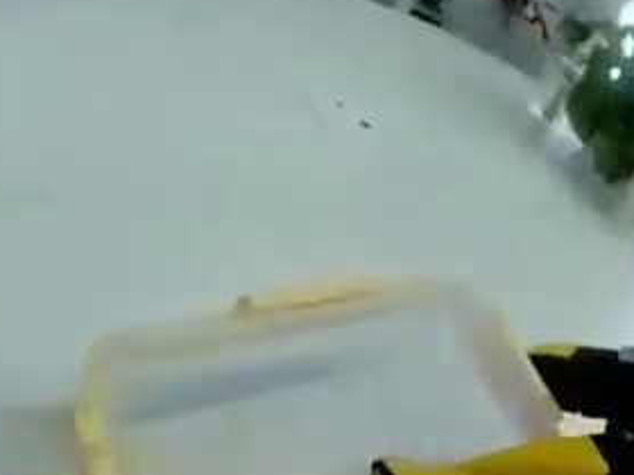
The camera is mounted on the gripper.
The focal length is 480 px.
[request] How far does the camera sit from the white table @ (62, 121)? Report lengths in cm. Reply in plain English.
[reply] The camera sees the white table @ (62, 121) at a depth of 28 centimeters.
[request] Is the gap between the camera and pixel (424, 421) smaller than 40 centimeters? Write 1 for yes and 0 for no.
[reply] 1
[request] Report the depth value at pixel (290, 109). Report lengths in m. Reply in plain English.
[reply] The z-distance from the camera to pixel (290, 109) is 0.42 meters.
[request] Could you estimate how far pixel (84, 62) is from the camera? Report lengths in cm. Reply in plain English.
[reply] Measured from the camera, pixel (84, 62) is 34 centimeters away.
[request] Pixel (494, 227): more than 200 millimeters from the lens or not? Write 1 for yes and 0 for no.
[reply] 1
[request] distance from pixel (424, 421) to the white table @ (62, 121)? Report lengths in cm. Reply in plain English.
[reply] The real-world distance between pixel (424, 421) and the white table @ (62, 121) is approximately 28 centimeters.
